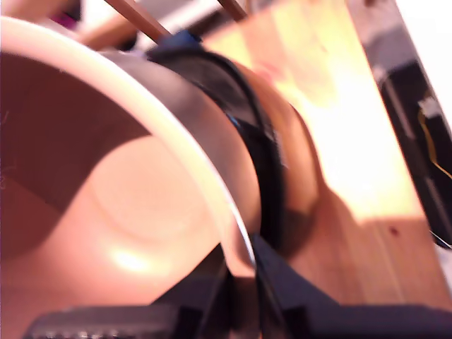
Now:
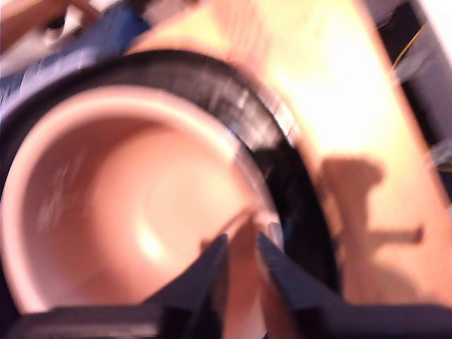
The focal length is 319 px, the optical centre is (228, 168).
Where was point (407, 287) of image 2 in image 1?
[377, 271]
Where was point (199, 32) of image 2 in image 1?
[227, 49]
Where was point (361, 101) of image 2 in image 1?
[348, 108]
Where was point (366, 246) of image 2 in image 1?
[344, 231]
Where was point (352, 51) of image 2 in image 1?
[344, 67]
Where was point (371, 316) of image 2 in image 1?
on the gripper
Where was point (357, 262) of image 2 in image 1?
[335, 244]
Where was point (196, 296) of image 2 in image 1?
on the gripper
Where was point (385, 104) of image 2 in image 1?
[368, 112]
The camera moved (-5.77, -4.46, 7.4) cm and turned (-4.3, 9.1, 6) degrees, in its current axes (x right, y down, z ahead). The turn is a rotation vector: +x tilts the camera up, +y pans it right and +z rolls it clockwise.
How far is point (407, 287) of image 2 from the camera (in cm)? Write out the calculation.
In image 1: (377, 271)
Lens distortion: small
With the camera's turn undone = (377, 271) rotated by (4.3, -9.1, -6) degrees = (325, 228)
Shift in x = 325 - 407 = -82 px
Pixels from centre = 325 - 228 = 97 px
Depth = (focal length · move right - pixels from centre · move ahead) / shift = (319 · (-5.77) - 97 · 7.4) / (-82) = (-1840.63 - 717.8) / (-82) = -2558.43 / (-82) = 31.2 cm
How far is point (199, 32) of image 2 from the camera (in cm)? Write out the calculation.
In image 1: (227, 49)
Lens distortion: small
With the camera's turn undone = (227, 49) rotated by (4.3, -9.1, -6) degrees = (161, 22)
Shift in x = 161 - 199 = -38 px
Pixels from centre = 161 - 228 = -67 px
Depth = (focal length · move right - pixels from centre · move ahead) / shift = (319 · (-5.77) - (-67) · 7.4) / (-38) = (-1840.63 - (-495.8)) / (-38) = -1344.83 / (-38) = 35.4 cm
